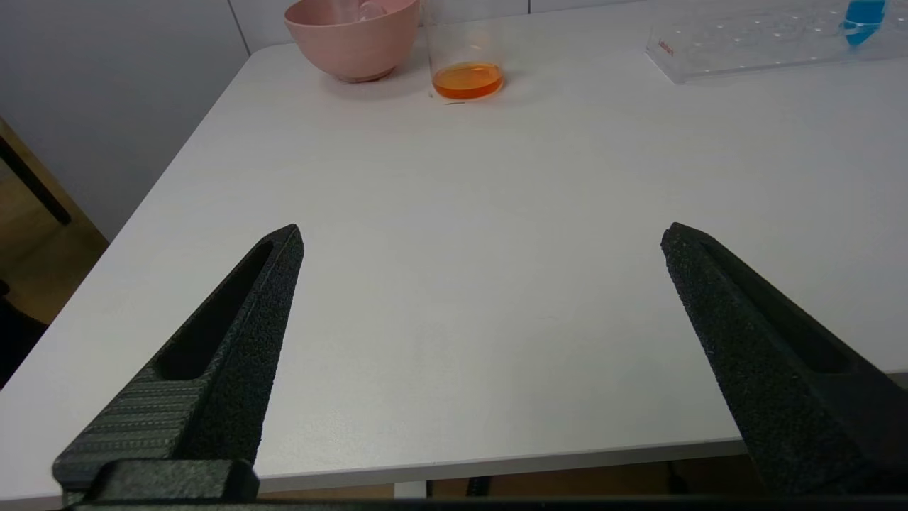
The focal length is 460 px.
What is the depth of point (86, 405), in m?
0.256
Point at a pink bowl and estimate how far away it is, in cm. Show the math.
Pixel: (357, 50)
Opposite edges: (296, 41), (413, 41)
Size in pixels = 413 − 296 = 117 px
Physical size ≈ 12.2 cm
Depth = focal length × physical size / size in pixels = 460 × 12.2 / 117 = 48.0 cm
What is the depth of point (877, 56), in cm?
41.5
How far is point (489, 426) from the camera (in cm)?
22.1
